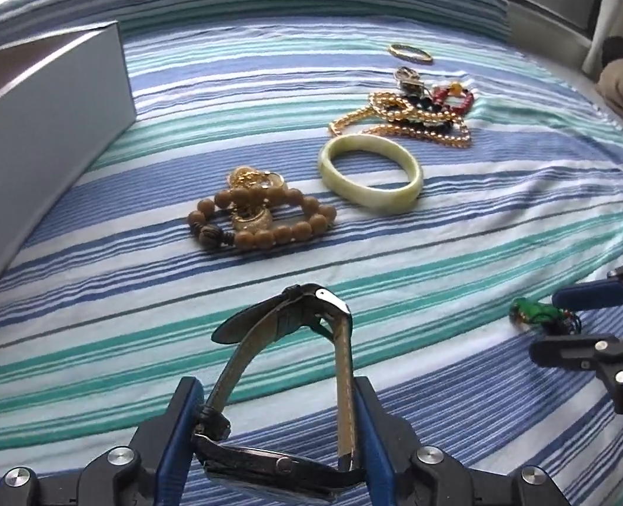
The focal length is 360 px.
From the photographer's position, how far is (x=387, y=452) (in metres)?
0.076

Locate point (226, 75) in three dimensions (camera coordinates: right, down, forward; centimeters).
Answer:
(-8.6, -19.4, 35.3)

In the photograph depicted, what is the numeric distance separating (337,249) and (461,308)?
3.12 inches

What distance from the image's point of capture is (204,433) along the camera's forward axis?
0.289ft

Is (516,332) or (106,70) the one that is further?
(106,70)

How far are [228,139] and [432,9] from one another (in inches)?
25.04

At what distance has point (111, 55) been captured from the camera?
0.224 metres

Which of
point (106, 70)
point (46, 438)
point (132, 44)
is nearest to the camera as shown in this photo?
point (46, 438)

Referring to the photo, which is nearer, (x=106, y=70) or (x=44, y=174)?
(x=44, y=174)

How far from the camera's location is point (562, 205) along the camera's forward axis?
278mm

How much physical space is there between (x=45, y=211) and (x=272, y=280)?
17.2 centimetres

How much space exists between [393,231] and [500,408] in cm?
12.2

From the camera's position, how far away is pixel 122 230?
0.667ft

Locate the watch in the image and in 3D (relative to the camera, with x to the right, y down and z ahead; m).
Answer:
(282, 374), at (-0.013, 0.055, 0.159)

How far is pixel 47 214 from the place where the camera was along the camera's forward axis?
20.9 cm

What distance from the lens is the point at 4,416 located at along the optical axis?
121mm

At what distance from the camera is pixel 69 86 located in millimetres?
193

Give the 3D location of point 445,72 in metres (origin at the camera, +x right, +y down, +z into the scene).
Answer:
(0.188, -0.250, 0.434)
